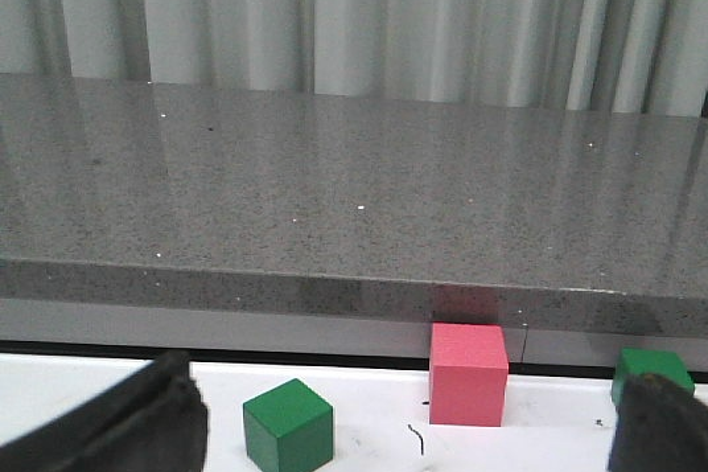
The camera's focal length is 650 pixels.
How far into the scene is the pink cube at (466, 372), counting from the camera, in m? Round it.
0.51

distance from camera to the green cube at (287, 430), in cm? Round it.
45

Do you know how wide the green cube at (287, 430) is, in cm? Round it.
7

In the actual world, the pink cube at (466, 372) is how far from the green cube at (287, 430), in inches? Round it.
6

